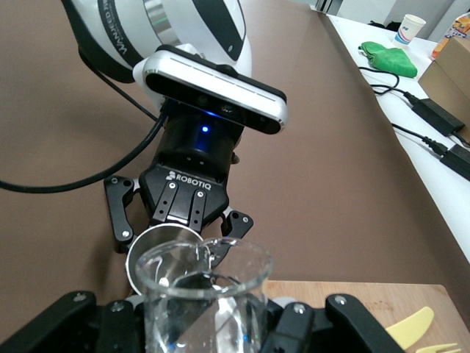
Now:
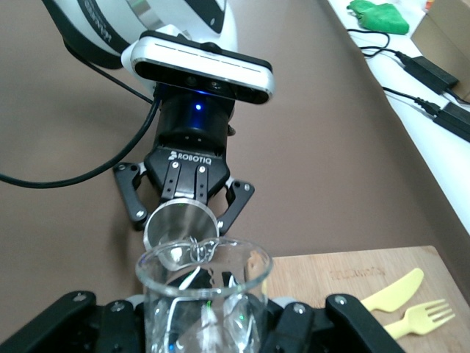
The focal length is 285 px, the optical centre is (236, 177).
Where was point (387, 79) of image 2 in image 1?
[396, 117]
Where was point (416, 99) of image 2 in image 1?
[423, 138]
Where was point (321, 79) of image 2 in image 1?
[332, 111]
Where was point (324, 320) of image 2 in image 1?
on the gripper
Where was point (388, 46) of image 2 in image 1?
[397, 86]
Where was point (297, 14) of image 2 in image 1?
[311, 49]
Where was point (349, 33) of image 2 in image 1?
[361, 71]
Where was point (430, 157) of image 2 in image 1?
[438, 196]
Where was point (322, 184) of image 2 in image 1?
[330, 211]
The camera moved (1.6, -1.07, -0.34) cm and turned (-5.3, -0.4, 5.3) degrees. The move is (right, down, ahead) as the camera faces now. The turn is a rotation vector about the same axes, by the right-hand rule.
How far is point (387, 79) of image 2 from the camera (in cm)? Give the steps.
Match in image 1: (396, 117)
Lens distortion: small
Without the rotation = (396, 117) rotated by (5.3, 0.4, -5.3) degrees = (395, 73)
Disparity in x = 395 - 387 = 8 px, too small to triangulate
Depth ≈ 62.9 cm
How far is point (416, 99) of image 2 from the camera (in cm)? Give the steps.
Match in image 1: (423, 138)
Lens distortion: small
Without the rotation = (423, 138) rotated by (5.3, 0.4, -5.3) degrees = (424, 93)
Disparity in x = 424 - 416 = 8 px, too small to triangulate
Depth ≈ 57.7 cm
